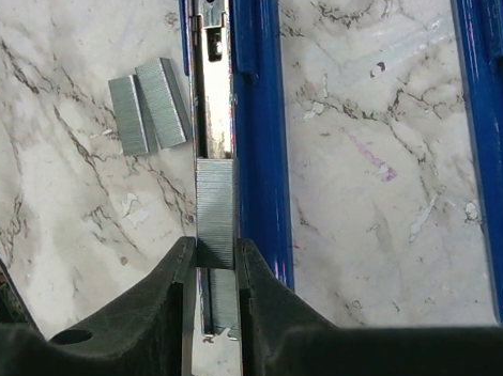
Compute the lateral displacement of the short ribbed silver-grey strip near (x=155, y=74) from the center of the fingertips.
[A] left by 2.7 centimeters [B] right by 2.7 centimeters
A
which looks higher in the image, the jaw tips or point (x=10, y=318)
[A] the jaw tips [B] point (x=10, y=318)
A
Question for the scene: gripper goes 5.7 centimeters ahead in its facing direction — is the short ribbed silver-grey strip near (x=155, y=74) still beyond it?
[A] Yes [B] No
A
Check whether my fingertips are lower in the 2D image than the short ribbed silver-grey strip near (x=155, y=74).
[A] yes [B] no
A
